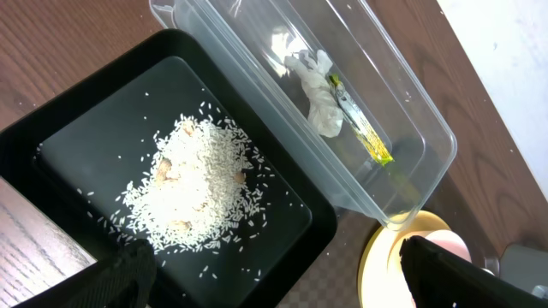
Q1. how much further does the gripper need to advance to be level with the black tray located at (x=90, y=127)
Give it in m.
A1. 0.171

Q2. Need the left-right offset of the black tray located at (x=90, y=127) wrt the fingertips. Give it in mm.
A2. 173 to the left

